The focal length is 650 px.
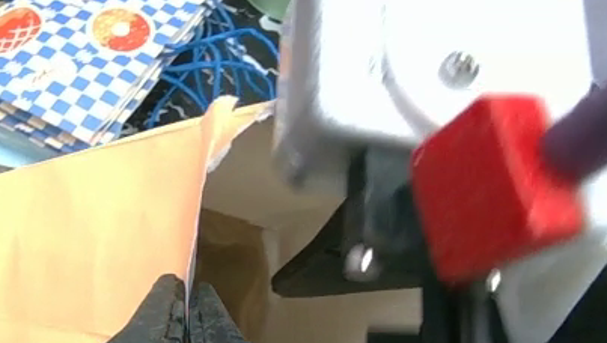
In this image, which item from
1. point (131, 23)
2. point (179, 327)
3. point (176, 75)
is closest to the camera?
point (179, 327)

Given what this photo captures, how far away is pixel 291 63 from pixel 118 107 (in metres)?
0.344

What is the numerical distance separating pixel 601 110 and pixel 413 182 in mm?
26

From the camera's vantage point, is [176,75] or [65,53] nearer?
[65,53]

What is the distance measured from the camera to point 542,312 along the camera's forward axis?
0.447 ft

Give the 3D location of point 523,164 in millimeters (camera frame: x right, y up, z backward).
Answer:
(27, 1, -89)

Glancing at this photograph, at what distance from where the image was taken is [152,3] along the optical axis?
0.498 metres

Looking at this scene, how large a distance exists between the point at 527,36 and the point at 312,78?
0.032 m

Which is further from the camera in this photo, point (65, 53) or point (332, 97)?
point (65, 53)

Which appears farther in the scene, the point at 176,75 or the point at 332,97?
the point at 176,75

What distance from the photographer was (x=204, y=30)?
1.869 feet

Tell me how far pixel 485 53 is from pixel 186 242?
0.249ft

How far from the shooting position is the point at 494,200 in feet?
0.297

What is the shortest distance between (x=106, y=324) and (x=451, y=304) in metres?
0.085

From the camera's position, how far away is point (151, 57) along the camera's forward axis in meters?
0.461

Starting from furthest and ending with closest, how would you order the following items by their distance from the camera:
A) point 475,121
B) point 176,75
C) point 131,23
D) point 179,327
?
point 176,75
point 131,23
point 179,327
point 475,121

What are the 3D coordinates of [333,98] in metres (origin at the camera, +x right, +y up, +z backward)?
(0.004, 0.011, -0.099)

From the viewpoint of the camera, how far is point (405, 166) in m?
0.100

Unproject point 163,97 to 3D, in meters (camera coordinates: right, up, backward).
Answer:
(-0.117, 0.062, -0.534)

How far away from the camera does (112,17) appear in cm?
47.7

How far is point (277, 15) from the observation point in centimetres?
62.9

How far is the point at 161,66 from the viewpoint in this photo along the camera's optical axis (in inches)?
18.89
